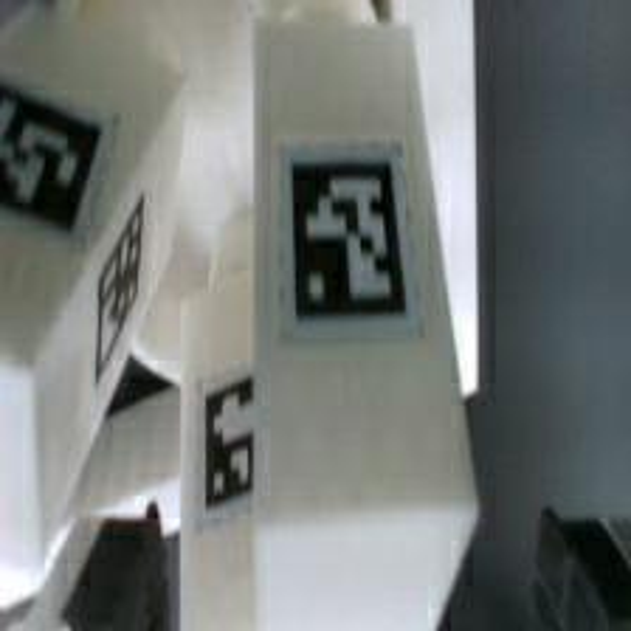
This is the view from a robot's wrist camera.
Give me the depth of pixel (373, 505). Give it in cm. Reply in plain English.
Looking through the camera, pixel (373, 505) is about 6.8 centimeters away.
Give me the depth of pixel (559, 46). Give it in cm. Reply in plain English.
Looking through the camera, pixel (559, 46) is about 15.4 centimeters away.
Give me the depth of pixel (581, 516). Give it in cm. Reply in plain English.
Looking through the camera, pixel (581, 516) is about 29.1 centimeters away.
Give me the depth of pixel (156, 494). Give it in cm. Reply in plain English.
Looking through the camera, pixel (156, 494) is about 18.0 centimeters away.
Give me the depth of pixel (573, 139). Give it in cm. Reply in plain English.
Looking through the camera, pixel (573, 139) is about 17.1 centimeters away.
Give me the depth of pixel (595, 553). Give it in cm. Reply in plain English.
Looking through the camera, pixel (595, 553) is about 7.5 centimeters away.
